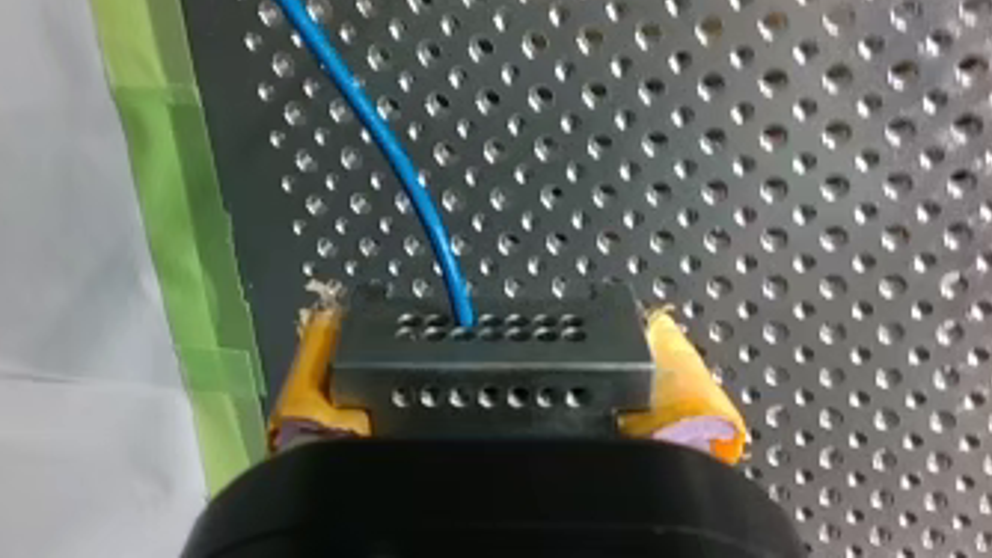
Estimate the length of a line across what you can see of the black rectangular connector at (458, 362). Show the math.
Actual span ≈ 4.0 cm
Edges: (331, 362), (651, 362)
Span in the image = 651 - 331 = 320 px
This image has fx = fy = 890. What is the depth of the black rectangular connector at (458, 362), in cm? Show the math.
Depth = focal length × actual span / span in the image = 890 × 4.0 / 320 = 11.1 cm
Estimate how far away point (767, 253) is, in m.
0.328
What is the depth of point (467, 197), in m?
0.349
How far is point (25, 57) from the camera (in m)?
0.378
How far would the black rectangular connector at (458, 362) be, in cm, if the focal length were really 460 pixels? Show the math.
Depth = focal length × actual span / span in the image = 460 × 4.0 / 320 = 5.8 cm
